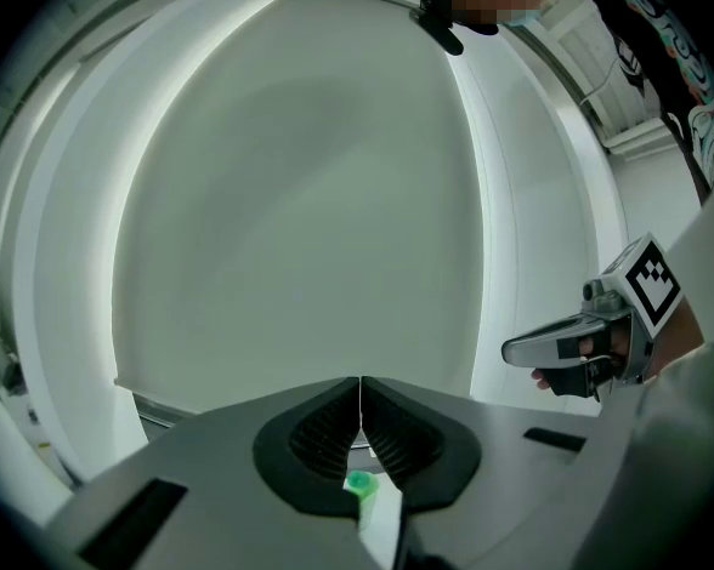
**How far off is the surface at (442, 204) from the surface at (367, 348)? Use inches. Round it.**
12

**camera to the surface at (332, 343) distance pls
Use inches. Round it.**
11

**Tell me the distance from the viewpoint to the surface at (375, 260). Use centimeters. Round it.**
30

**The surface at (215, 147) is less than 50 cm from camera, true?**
Yes.

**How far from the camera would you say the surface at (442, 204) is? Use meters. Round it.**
0.33

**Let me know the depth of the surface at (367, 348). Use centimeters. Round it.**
30

